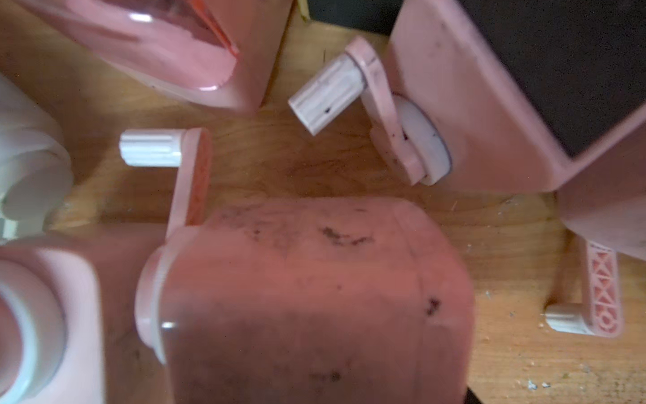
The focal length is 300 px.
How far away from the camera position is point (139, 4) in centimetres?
7.4

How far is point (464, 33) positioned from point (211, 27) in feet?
0.209

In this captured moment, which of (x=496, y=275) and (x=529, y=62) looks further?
(x=496, y=275)

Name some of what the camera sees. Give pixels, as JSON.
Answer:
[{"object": "pink sharpener", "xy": [316, 317]}]

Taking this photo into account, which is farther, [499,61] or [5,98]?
[5,98]

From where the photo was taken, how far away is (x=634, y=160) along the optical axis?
8.5 centimetres

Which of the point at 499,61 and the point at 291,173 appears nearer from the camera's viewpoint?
the point at 499,61

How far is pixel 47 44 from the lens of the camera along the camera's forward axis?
0.145 metres

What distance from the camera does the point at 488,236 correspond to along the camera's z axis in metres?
0.139

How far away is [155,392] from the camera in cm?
10.3

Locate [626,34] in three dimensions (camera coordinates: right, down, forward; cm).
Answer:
(6.1, -3.1, 6.0)

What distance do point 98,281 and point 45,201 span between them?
3.15 inches

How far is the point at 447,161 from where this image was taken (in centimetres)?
10.3

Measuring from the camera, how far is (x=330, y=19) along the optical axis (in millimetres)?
129

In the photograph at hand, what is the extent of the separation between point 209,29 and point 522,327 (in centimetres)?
16.8

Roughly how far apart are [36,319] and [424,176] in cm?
12.1

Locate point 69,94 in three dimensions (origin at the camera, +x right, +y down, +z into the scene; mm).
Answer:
(-119, -47, 145)

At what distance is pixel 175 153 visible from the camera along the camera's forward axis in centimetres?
9.7
